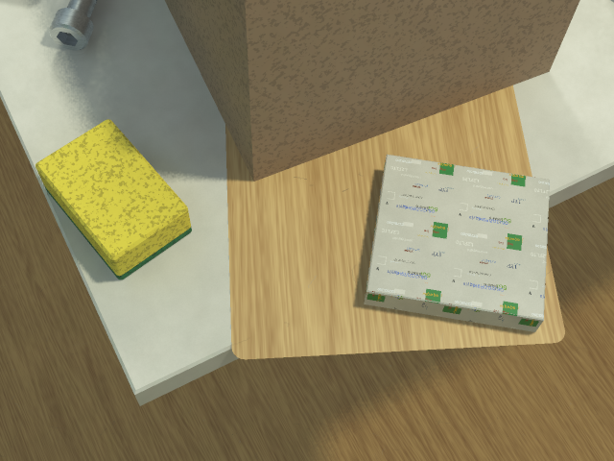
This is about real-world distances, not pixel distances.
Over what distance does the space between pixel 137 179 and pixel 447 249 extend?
0.729 ft

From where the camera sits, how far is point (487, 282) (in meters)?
0.61

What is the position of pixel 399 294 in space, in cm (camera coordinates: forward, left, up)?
(60.2, -6.3, -4.3)

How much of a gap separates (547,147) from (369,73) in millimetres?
169

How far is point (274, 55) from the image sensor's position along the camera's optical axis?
1.795 feet

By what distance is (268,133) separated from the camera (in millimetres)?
619

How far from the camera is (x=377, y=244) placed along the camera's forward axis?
619 millimetres

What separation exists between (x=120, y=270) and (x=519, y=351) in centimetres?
85.1

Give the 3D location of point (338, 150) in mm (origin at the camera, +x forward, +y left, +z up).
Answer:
(682, -24, 61)

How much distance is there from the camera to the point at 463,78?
26.45 inches

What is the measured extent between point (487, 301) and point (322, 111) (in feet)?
0.57

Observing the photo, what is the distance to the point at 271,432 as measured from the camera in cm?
125.6

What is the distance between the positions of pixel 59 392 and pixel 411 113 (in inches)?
31.51

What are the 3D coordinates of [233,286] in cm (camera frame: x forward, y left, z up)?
(62.7, 5.2, -4.0)

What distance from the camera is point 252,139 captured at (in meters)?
0.62

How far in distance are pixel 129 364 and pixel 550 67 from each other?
0.40 meters

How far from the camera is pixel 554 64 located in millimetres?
727

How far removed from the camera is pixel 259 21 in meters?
0.51
